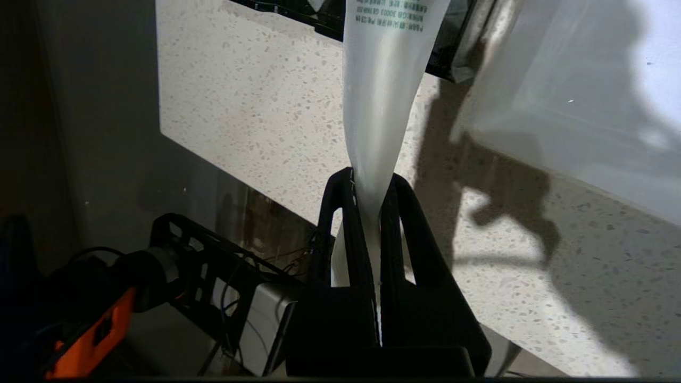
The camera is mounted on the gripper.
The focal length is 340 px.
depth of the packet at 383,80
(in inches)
That's 3.9 in.
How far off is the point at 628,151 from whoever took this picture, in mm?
The depth is 189 mm.
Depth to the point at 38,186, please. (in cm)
Around 116.0 cm.
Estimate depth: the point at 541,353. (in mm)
Roughly 252 mm from the viewpoint.
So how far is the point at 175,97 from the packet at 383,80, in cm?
Close to 33.8 cm.
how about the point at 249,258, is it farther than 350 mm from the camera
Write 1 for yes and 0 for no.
1
